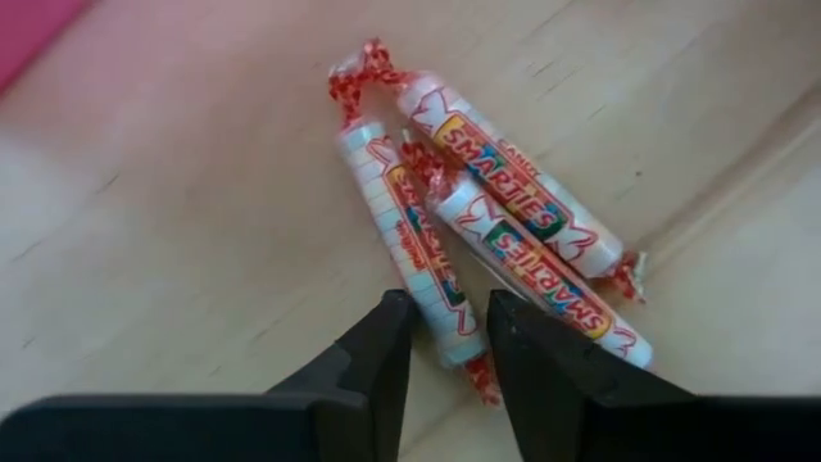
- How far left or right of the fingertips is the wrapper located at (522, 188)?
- 0.015 m right.
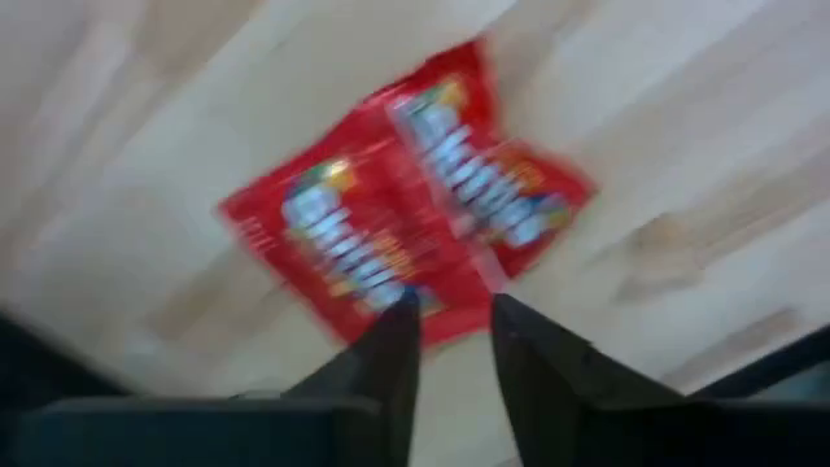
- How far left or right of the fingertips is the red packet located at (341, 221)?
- 0.033 m left.
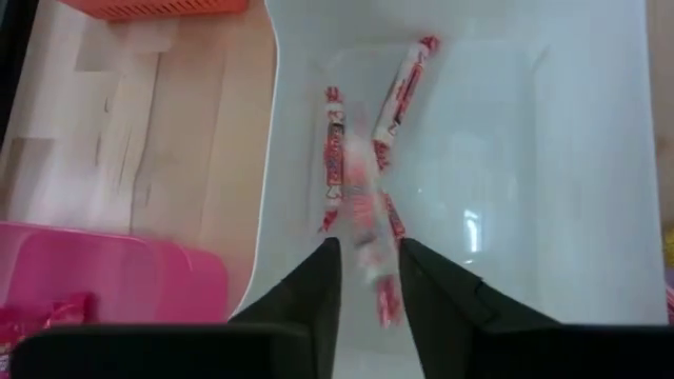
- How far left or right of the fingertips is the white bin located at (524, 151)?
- 0.089 m right.
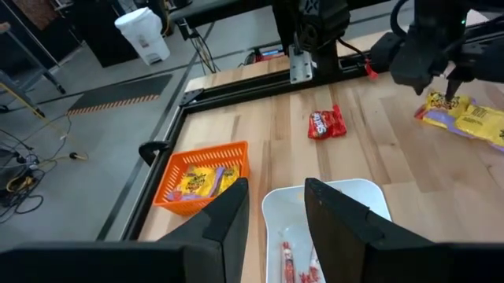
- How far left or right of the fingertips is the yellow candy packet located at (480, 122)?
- 0.324 m right.
